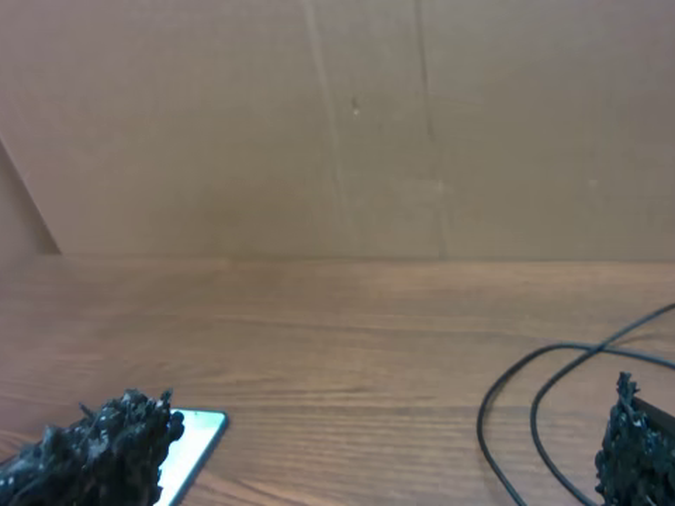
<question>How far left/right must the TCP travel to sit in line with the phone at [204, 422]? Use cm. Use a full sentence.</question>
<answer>To line the gripper up with the phone at [204, 422], it needs to move 19 centimeters left.</answer>
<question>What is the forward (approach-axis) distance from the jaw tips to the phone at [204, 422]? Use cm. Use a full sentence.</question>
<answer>Looking down the gripper's axis, the fingertips are behind the phone at [204, 422] by 27 centimeters.</answer>
